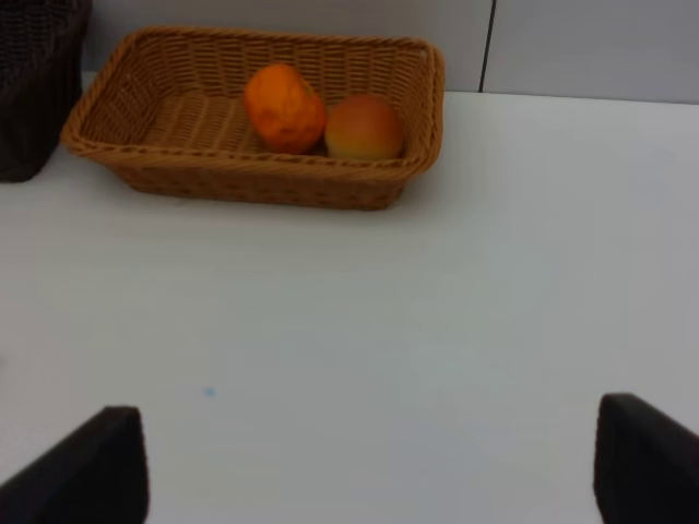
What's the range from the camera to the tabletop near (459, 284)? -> 44.7 cm
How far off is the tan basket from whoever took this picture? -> 48.1 cm
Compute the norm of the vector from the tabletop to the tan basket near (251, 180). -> 16.7 cm
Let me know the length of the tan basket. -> 27.5 cm
